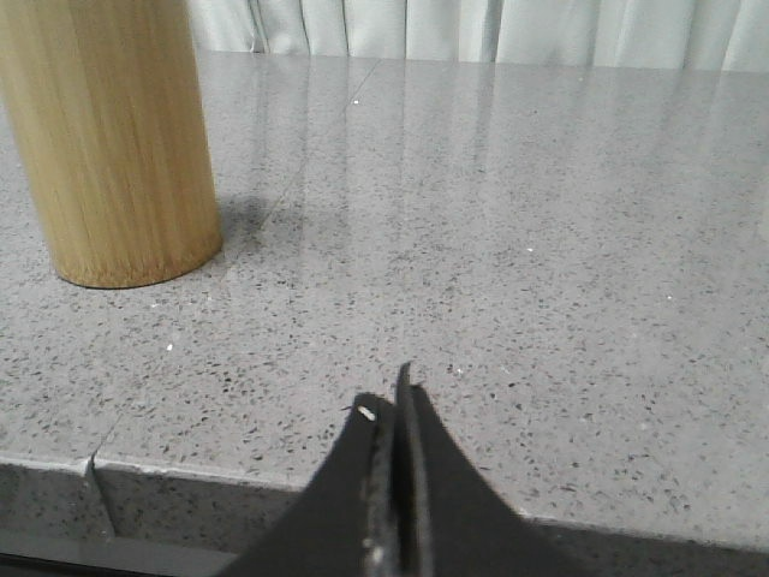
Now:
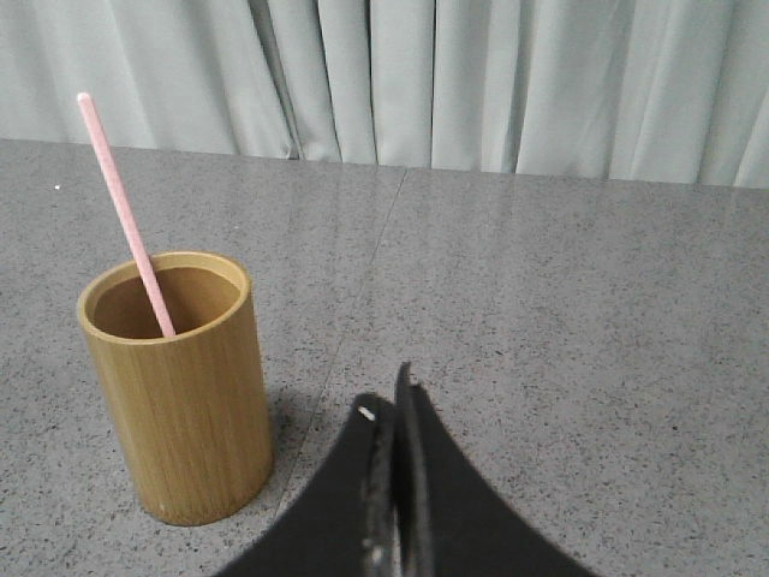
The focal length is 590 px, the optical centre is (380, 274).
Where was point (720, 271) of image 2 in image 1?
[714, 122]
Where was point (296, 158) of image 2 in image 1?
[261, 51]
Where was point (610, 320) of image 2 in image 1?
[601, 152]
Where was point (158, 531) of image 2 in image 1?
[75, 294]
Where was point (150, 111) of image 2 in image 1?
hidden
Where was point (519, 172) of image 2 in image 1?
[499, 61]
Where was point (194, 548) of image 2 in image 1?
[118, 306]
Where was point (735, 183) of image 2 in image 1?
[723, 67]
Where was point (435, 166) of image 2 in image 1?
[410, 57]
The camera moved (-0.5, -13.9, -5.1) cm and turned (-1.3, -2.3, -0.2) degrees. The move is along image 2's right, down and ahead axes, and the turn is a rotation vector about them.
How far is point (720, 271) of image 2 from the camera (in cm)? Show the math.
Same point in image 1: (714, 122)
Lens distortion: small
With the camera's turn undone = (714, 122) rotated by (1.3, 2.3, 0.2) degrees = (749, 105)
Shift in y = 105 - 271 = -166 px
Pixels from centre = 105 - 274 = -169 px
Depth = (focal length * move down - pixels from centre * move ahead) / shift = (590 * (-13.9) - (-169) * (-5.1)) / (-166) = (-8201 - 861.9) / (-166) = -9062.9 / (-166) = 54.6 cm
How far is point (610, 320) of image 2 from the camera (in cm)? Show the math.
Same point in image 1: (601, 152)
Lens distortion: small
With the camera's turn undone = (601, 152) rotated by (1.3, 2.3, 0.2) degrees = (630, 137)
Shift in y = 137 - 320 = -183 px
Pixels from centre = 137 - 274 = -137 px
Depth = (focal length * move down - pixels from centre * move ahead) / shift = (590 * (-13.9) - (-137) * (-5.1)) / (-183) = (-8201 - 698.7) / (-183) = -8899.7 / (-183) = 48.6 cm
